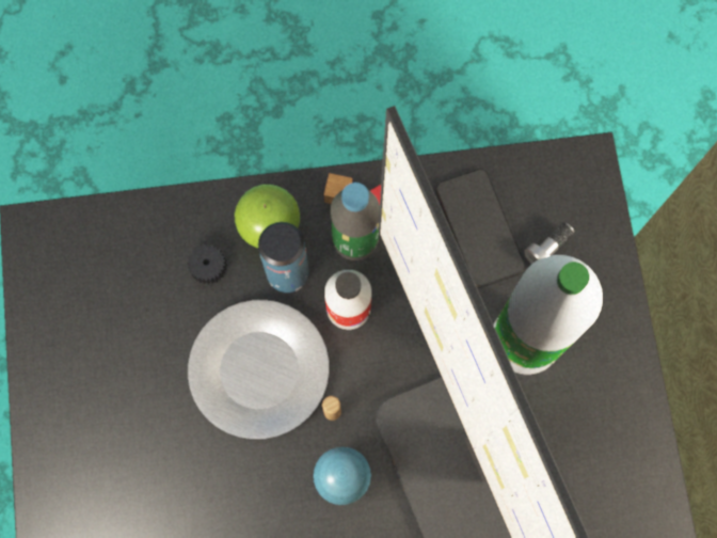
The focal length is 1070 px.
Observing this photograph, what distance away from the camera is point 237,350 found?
132.6 cm

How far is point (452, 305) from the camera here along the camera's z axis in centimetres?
96.1

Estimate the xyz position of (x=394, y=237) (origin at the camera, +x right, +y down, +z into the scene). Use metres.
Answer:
(0.038, -0.034, 1.148)

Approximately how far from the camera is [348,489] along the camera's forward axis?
1227mm

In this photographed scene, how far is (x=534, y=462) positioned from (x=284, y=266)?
1.473ft

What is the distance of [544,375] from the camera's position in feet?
4.339

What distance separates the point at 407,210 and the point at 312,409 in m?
0.381

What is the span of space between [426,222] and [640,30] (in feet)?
4.925

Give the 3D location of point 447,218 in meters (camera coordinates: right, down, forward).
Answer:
(0.114, -0.065, 1.368)

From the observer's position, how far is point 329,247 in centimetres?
136.5

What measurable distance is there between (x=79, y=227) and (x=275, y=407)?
0.341 meters

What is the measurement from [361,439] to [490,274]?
0.261 m

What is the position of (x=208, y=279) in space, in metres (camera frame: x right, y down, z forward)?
(-0.185, 0.013, 1.334)

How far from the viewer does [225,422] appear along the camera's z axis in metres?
1.293

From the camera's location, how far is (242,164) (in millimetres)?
2171

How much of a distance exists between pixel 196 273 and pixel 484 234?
365 millimetres

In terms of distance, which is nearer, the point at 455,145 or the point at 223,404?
the point at 223,404

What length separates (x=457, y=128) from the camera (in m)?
2.194

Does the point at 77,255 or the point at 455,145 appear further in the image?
the point at 455,145

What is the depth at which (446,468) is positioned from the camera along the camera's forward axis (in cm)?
128.3
